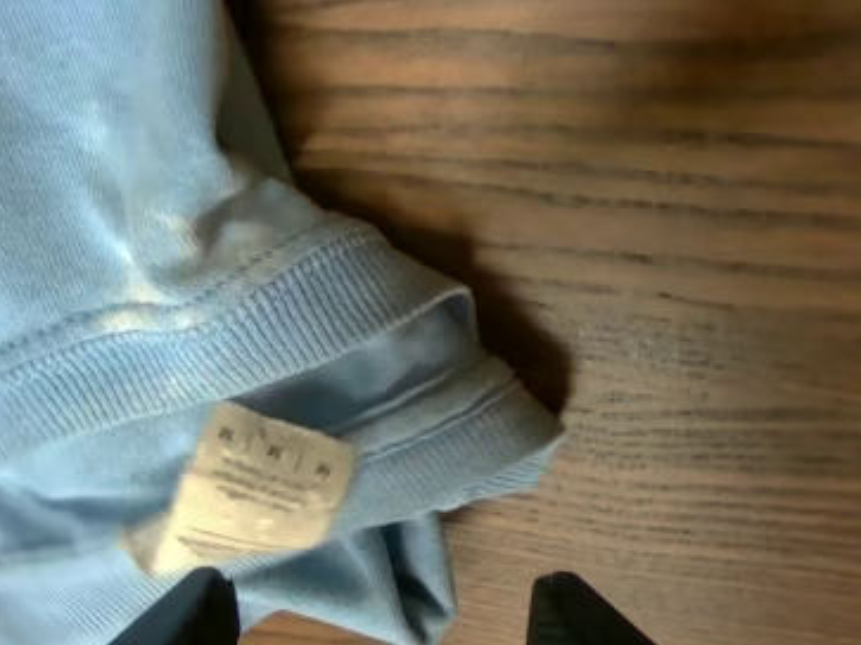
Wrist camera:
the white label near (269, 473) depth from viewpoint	5.9 inches
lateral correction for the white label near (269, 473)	left
